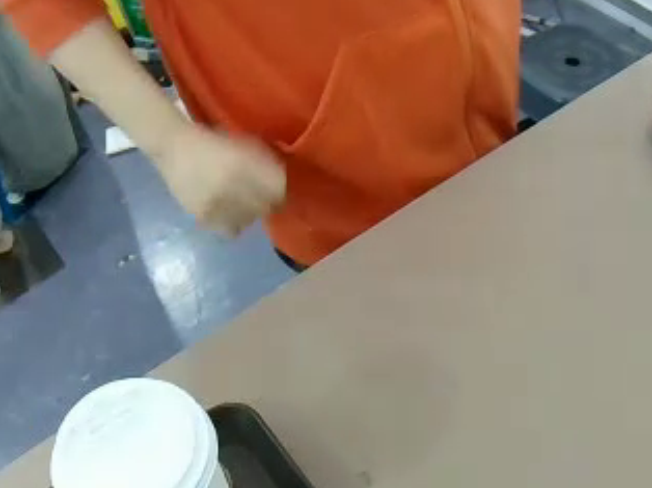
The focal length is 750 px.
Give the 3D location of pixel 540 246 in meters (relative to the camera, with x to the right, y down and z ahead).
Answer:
(0.184, -0.001, 0.631)

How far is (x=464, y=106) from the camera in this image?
2.442 feet

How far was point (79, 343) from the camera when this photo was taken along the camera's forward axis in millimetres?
1748

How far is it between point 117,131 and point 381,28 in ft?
5.734

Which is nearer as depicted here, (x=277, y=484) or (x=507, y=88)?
(x=277, y=484)

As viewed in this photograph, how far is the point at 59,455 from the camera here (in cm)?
37.0

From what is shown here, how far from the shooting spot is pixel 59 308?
6.003 ft

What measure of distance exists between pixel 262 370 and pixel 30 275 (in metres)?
1.528

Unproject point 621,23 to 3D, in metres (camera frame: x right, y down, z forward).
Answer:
(0.696, -0.539, 1.655)

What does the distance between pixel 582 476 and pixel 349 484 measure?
16.7 centimetres

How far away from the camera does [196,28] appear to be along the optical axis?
2.052ft

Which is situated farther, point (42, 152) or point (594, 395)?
point (42, 152)

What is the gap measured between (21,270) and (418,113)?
1.544m

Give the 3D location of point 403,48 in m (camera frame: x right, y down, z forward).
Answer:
(0.069, -0.176, 0.659)

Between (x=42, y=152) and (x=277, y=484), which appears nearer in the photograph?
(x=277, y=484)

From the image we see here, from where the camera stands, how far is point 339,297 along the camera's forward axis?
0.627 meters

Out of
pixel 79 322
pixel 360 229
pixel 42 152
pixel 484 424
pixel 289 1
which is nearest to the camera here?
pixel 484 424

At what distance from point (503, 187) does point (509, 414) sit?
0.232 metres

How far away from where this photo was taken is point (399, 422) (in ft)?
1.783

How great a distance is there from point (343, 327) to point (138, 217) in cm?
148.1

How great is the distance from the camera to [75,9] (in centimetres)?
59.9

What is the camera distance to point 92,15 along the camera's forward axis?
60.9cm

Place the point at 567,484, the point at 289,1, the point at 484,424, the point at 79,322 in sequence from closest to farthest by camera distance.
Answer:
the point at 567,484
the point at 484,424
the point at 289,1
the point at 79,322
